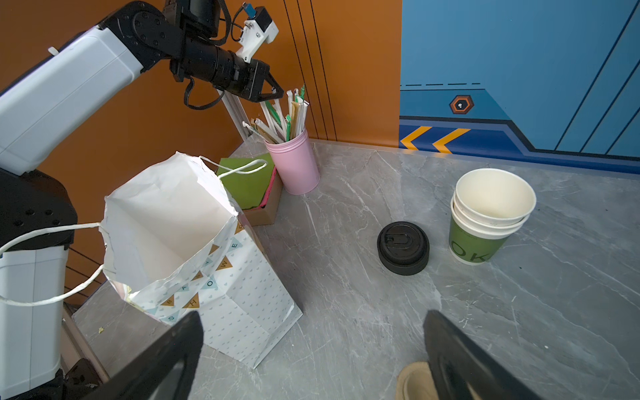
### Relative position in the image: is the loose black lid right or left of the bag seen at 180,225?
Right.

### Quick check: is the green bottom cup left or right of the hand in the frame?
Right.

